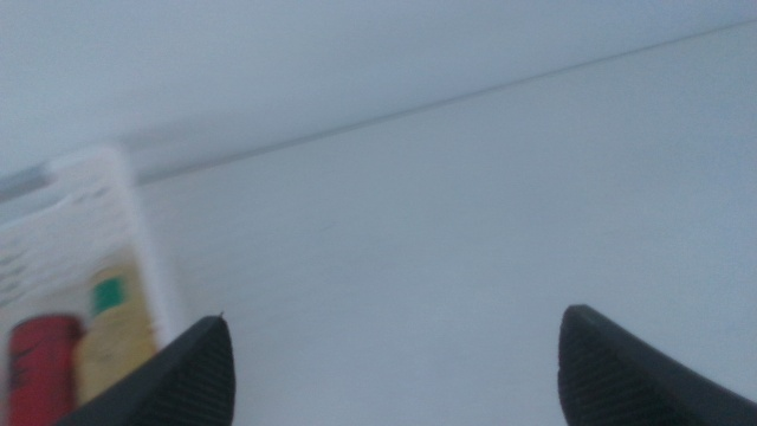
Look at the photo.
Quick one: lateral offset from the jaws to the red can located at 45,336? left 28.0 cm
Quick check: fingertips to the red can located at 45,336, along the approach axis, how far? approx. 28.0 cm
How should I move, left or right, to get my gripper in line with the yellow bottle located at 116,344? left
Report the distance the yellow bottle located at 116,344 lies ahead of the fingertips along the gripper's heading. approx. 26.6 cm
